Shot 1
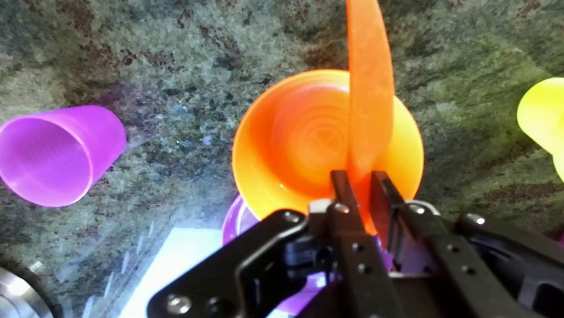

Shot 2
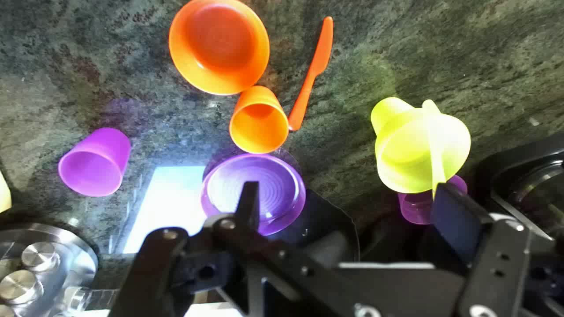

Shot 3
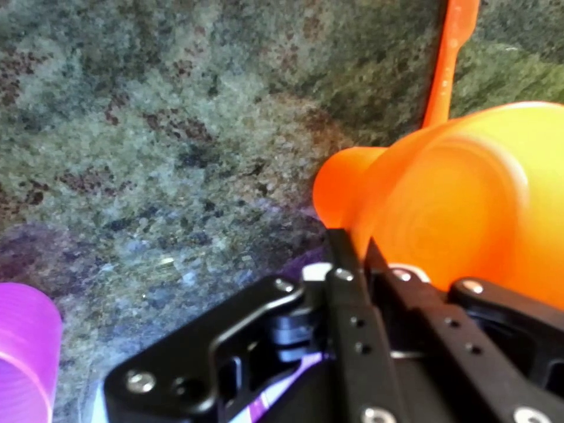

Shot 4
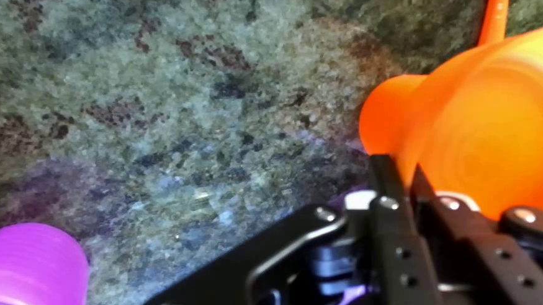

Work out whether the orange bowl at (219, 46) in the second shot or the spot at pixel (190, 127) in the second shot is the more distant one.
The spot at pixel (190, 127) in the second shot.
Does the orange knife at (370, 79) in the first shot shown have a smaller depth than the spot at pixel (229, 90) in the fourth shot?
Yep.
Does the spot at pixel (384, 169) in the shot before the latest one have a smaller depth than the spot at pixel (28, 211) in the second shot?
Yep.
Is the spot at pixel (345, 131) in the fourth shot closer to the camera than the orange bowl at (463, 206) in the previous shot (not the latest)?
Nope.
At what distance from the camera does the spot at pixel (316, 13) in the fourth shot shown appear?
25.4cm.
